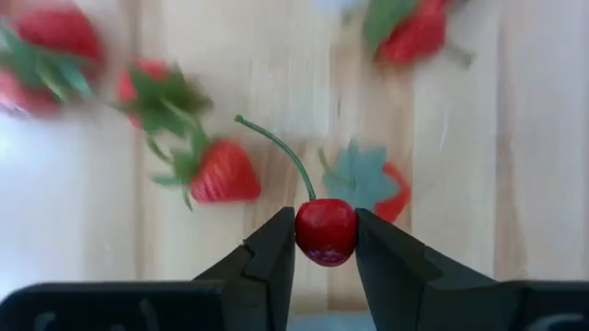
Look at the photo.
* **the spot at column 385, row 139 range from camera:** 6.3 inches
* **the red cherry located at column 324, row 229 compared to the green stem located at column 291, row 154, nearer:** the red cherry
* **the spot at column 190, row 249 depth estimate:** 6.2 inches
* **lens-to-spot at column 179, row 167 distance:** 5.4 inches
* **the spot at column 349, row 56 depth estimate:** 6.2 inches
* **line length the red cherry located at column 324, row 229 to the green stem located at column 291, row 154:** 2.9 inches
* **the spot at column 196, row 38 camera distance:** 6.2 inches
